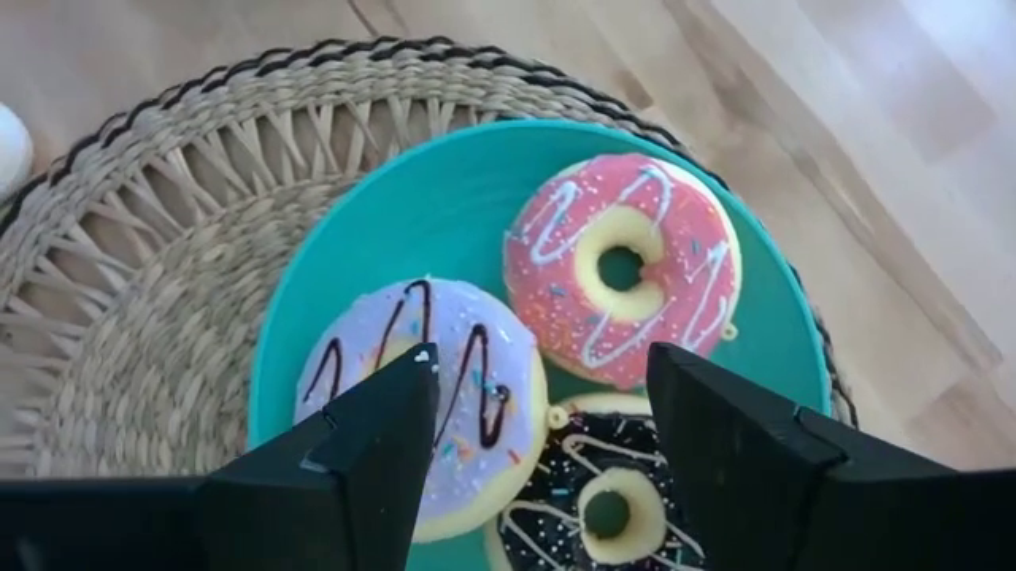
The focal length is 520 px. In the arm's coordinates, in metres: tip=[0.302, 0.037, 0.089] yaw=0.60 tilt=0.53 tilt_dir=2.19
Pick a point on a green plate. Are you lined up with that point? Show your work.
Green plate: at (397, 238)
Where the gripper would land: (543, 371)
Gap right in the picture ≈ -0.051 m
Gap up in the picture ≈ 0.047 m
Picture right, in the arm's axes = (cos(yaw), sin(yaw)) = (cos(0.60), sin(0.60)) = (0.825, 0.565)
Picture up, in the arm's axes = (-sin(yaw), cos(yaw)) = (-0.565, 0.825)
Move = gap right · picture right + gap up · picture up = -0.051 · (0.825, 0.565) + 0.047 · (-0.565, 0.825) = (-0.069, 0.010) m
Goal = tip + move = (0.302, 0.037) + (-0.069, 0.010) = (0.233, 0.047) m
Length of the move = √((-0.069)² + 0.010²) = 0.070 m
Lined up (within 0.02 m)? 0.070 ≥ 0.02, so no
